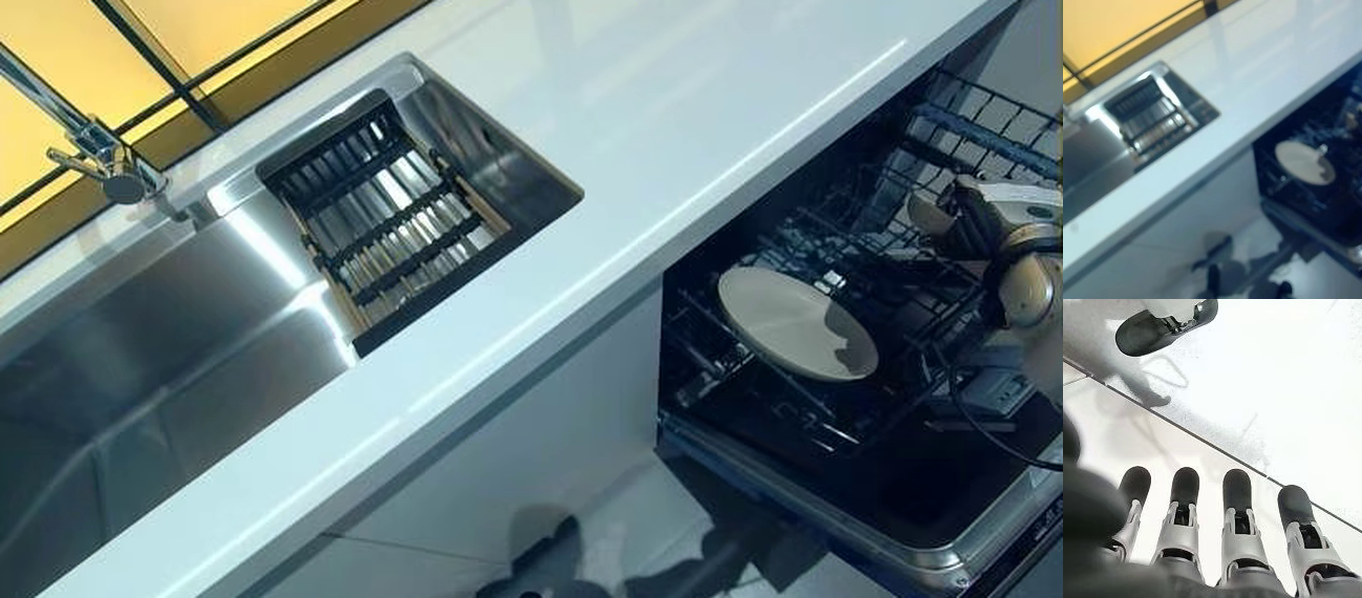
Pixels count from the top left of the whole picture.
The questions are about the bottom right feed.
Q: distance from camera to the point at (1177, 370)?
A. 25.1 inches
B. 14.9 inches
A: A. 25.1 inches
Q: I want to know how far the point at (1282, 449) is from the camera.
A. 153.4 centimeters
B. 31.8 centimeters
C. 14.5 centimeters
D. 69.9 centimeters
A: D. 69.9 centimeters
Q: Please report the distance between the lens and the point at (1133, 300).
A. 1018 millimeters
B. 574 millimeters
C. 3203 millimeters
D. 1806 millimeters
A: B. 574 millimeters
